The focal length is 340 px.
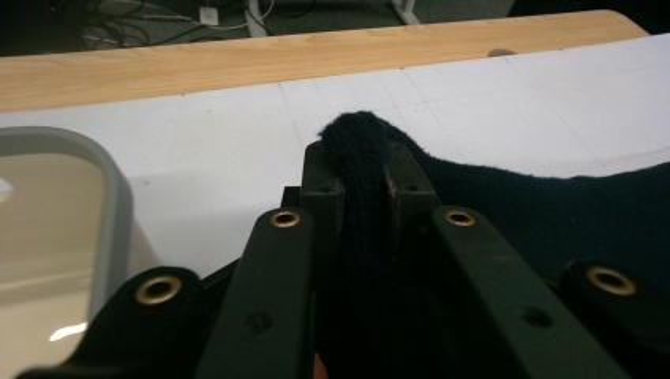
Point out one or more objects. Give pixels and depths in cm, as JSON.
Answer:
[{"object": "knit", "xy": [359, 158], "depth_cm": 10.1}]

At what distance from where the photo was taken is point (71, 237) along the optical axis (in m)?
0.198

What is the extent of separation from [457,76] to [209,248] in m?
0.277

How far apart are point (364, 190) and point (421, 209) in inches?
0.70

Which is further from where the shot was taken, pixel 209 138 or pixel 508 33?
pixel 508 33

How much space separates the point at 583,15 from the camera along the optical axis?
0.475 metres

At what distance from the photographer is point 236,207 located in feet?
0.743

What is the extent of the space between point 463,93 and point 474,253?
292mm

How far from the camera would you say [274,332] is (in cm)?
5.1

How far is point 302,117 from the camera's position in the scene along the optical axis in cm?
28.1

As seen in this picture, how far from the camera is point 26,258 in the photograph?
0.189 metres

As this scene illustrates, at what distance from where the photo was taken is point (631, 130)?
12.66 inches

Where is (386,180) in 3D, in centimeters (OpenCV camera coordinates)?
(1.4, -0.3, 9.5)

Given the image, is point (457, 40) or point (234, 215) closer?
point (234, 215)

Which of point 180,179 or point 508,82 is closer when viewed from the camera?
point 180,179

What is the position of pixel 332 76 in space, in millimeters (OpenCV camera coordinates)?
(-2, -104, 315)

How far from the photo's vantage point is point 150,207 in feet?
0.718

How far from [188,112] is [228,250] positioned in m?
0.125
